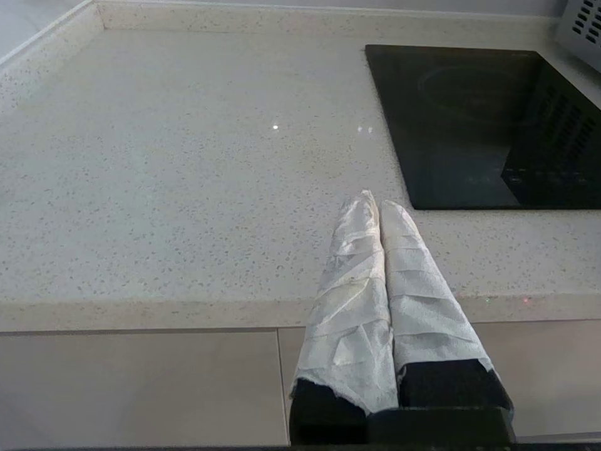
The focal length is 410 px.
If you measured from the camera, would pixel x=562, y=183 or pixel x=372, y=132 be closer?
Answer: Pixel x=562, y=183
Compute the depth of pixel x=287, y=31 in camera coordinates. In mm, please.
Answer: Roughly 773 mm
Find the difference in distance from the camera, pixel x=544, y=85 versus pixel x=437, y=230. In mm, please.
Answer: Roughly 234 mm
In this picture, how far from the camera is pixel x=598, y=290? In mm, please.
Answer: Roughly 319 mm
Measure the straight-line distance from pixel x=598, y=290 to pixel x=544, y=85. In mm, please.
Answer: Roughly 420 mm
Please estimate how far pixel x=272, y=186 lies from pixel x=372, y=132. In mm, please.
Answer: Roughly 164 mm
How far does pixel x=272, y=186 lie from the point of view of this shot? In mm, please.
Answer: Roughly 427 mm
